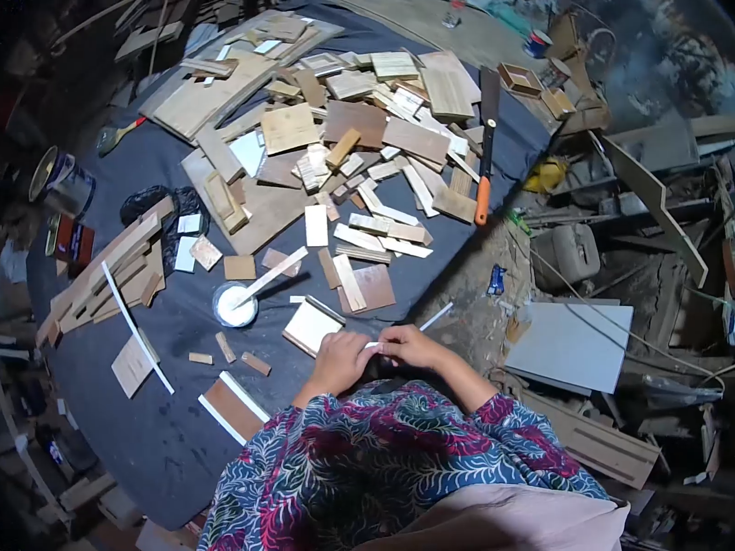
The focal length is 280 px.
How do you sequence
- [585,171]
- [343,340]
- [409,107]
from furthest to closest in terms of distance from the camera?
[585,171]
[409,107]
[343,340]

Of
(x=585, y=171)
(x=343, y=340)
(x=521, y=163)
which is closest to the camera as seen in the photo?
(x=343, y=340)

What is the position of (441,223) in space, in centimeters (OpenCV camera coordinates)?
(17.3, -12.3, 64.1)

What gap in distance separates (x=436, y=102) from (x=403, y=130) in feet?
0.446

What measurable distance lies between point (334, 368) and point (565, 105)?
129.8 centimetres

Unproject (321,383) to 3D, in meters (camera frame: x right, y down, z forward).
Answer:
(-0.071, 0.164, 0.403)

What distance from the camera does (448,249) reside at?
2.075 ft

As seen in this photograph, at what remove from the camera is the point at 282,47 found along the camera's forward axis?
660mm

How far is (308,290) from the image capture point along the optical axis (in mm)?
583

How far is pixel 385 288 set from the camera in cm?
59.5

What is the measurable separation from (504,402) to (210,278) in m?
0.628

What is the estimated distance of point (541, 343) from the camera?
44.97 inches

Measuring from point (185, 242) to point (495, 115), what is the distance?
902 millimetres

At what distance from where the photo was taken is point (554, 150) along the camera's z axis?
4.489 ft

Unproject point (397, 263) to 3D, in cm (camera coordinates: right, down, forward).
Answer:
(6.4, -2.6, 61.0)

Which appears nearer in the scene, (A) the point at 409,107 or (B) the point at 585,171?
(A) the point at 409,107

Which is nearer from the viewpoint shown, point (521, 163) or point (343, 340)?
point (343, 340)

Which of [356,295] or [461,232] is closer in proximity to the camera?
[356,295]

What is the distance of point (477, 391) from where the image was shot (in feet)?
1.224

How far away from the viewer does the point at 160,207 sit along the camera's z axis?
1.822ft

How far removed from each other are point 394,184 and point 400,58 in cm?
41.8

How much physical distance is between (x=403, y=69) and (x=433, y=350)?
2.356 feet

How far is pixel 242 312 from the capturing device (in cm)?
52.5
